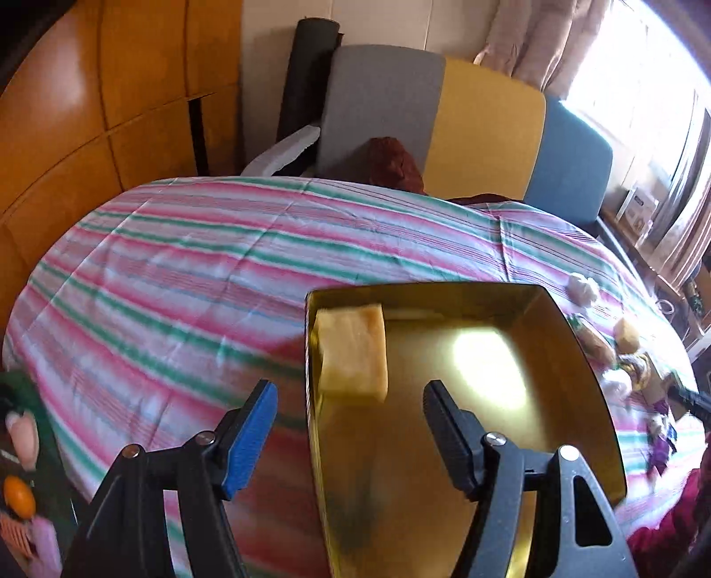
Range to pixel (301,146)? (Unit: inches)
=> 26.7 inches
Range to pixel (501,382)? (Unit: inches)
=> 9.6 inches
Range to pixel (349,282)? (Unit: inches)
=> 12.2 inches
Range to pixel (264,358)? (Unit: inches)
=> 9.6 inches
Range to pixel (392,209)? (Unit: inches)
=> 16.0 inches
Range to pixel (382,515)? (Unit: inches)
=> 6.5 inches
